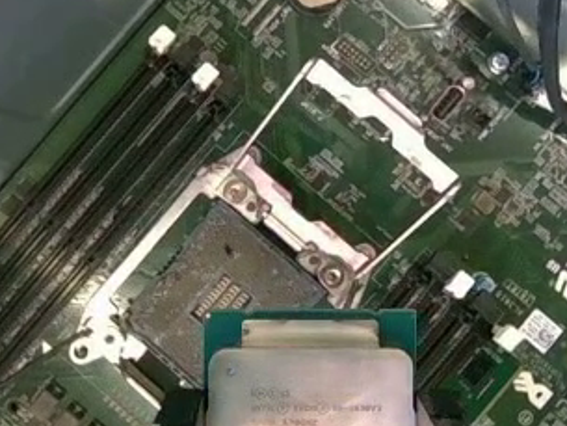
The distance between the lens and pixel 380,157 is 27 centimeters.
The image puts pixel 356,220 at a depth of 27 centimeters.
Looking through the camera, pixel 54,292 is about 27 centimeters away.
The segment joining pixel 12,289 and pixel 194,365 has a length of 7 centimeters.
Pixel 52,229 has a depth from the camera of 27 centimeters.
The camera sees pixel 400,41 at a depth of 27 centimeters.
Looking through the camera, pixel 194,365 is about 27 centimeters away.
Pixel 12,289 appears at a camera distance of 28 centimeters.
